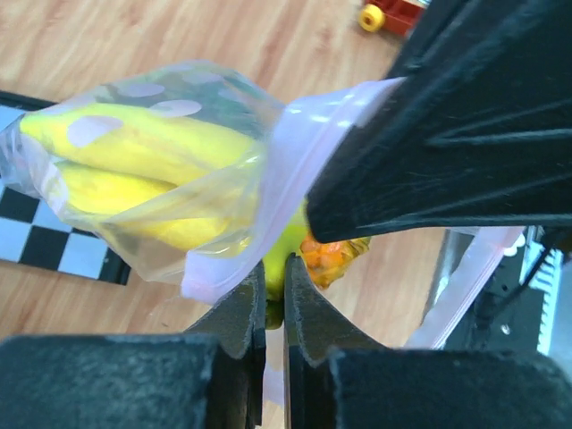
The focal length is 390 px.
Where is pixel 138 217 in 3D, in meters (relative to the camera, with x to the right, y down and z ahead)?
(-0.059, 0.001, 0.153)

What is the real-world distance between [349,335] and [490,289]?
0.39m

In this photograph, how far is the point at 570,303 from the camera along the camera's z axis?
419 millimetres

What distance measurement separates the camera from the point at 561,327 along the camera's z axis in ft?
1.35

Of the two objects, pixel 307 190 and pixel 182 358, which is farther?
pixel 307 190

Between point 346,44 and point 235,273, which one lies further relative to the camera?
point 346,44

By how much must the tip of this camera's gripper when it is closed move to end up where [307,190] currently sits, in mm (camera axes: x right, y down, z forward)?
(9, -25, -51)

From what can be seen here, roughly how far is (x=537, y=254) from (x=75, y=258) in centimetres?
47.6

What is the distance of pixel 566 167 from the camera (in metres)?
0.09

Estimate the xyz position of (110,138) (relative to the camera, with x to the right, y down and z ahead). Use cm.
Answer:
(-7.8, -3.4, 16.9)

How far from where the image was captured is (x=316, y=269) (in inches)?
6.00

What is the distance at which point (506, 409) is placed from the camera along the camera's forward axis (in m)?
0.03

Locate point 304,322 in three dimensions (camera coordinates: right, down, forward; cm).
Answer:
(0.4, 2.4, 8.5)

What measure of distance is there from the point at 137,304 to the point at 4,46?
329 millimetres

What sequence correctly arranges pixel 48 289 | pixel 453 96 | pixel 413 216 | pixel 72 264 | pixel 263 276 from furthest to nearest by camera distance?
pixel 48 289, pixel 72 264, pixel 263 276, pixel 413 216, pixel 453 96

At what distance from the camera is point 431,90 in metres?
0.08

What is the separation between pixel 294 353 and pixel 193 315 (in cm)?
32.8

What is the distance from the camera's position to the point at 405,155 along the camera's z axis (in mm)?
85

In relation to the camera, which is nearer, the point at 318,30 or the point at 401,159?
the point at 401,159

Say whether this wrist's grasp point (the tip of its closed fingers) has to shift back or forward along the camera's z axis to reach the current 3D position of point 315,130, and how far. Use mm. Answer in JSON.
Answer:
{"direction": "back", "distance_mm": 58}

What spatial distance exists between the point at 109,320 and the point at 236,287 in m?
0.31

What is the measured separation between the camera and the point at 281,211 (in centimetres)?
10.3

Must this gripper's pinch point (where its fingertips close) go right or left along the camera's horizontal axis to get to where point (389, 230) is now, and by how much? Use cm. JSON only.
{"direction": "right", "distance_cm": 3.0}

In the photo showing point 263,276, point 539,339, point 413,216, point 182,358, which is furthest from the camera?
point 539,339

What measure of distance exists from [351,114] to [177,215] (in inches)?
3.48

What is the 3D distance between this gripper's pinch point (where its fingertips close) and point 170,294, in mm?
262

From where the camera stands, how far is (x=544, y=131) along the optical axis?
81 millimetres
